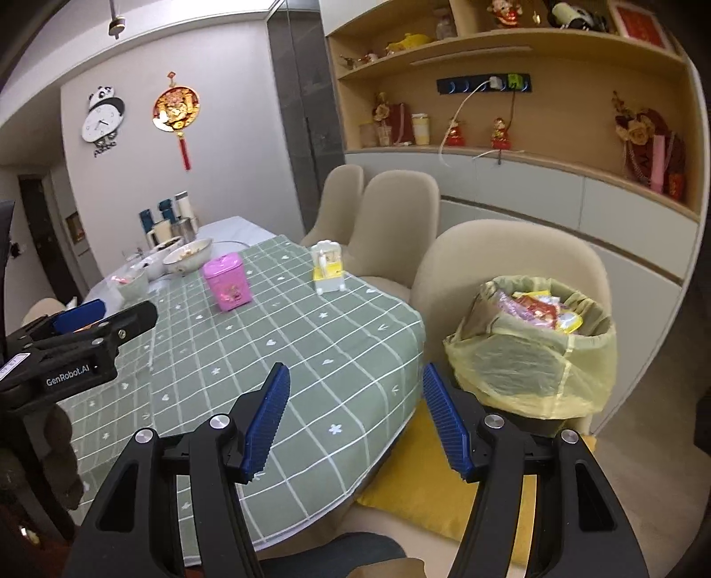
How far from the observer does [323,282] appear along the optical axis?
0.504m

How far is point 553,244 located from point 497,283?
0.447 ft

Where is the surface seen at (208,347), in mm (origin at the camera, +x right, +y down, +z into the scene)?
(-253, 83, 418)

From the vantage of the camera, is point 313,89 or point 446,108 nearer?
point 446,108

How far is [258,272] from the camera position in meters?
0.631

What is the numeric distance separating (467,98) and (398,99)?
0.476 m

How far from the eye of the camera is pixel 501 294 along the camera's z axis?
335 millimetres

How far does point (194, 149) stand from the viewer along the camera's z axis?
1.588 m

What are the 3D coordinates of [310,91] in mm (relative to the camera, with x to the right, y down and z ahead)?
(-292, -1344, 1389)

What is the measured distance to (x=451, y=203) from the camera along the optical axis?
1.014 m

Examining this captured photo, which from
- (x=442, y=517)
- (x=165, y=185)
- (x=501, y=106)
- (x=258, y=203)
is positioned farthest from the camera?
(x=258, y=203)

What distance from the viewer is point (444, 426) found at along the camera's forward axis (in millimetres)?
91

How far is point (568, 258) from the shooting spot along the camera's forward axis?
363 millimetres

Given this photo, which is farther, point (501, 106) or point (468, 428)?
point (501, 106)

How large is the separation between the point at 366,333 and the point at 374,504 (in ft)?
1.120

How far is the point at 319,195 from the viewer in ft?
6.223

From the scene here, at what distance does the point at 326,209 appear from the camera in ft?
4.994

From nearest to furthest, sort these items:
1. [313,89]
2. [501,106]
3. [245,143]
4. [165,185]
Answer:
[501,106] < [313,89] < [165,185] < [245,143]

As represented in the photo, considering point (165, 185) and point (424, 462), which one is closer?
point (424, 462)

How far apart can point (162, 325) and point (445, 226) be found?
3.494 ft

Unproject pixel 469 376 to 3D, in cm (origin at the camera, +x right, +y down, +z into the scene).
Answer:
(13.1, 8.8, 28.8)

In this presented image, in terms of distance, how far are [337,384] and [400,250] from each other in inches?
32.14

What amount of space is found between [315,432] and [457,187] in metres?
0.996
